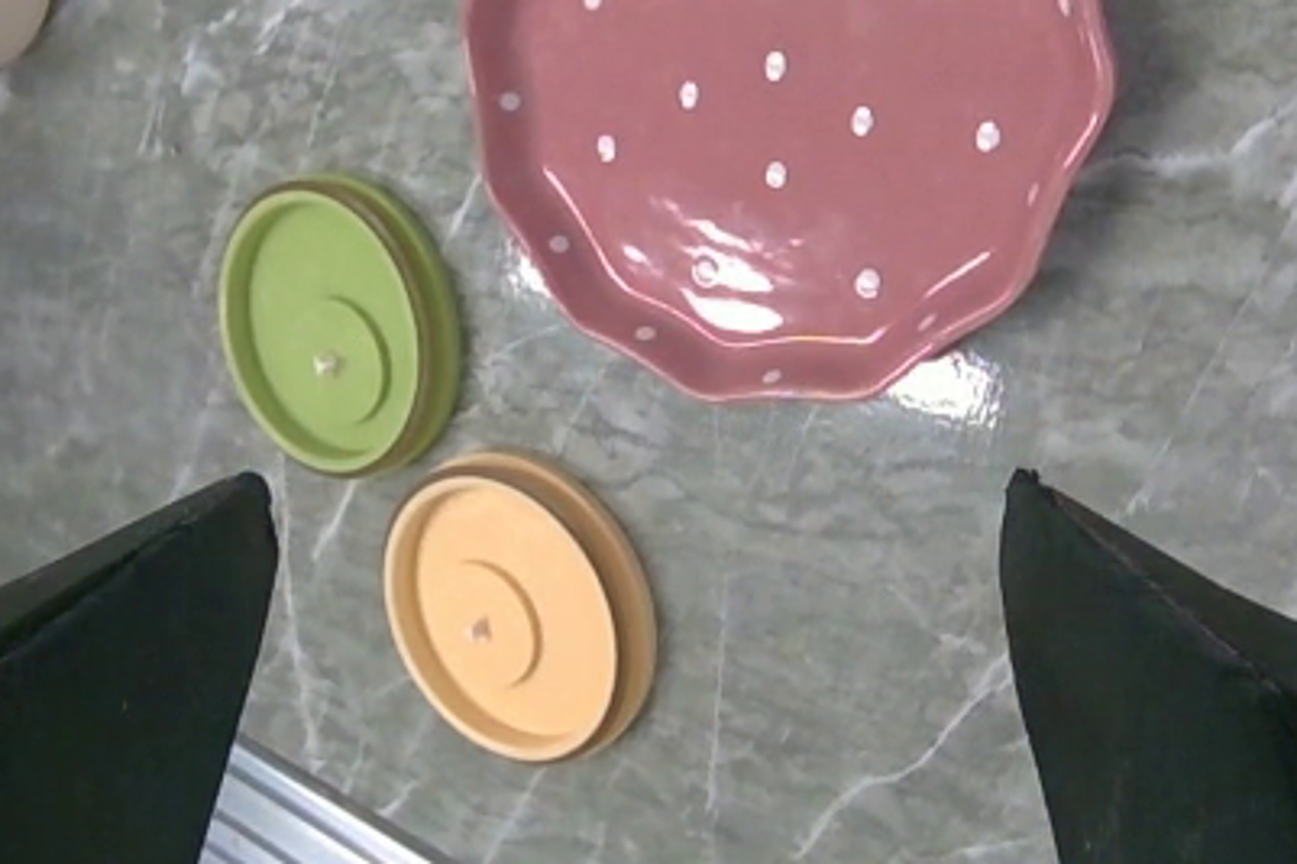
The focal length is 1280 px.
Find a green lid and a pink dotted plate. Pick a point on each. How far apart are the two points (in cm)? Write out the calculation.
Green lid: pixel (331, 338), depth: about 46.7 cm
Pink dotted plate: pixel (790, 50), depth: about 35.0 cm
Offset across the image: about 17.6 cm
Depth offset = 46.7 - 35.0 = 11.7 cm
Distance = sqrt(offset across the image^2 + depth offset^2) = sqrt(17.6^2 + 11.7^2) = 21.1 cm
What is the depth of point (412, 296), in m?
0.436
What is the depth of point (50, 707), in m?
0.097
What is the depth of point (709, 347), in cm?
37.9
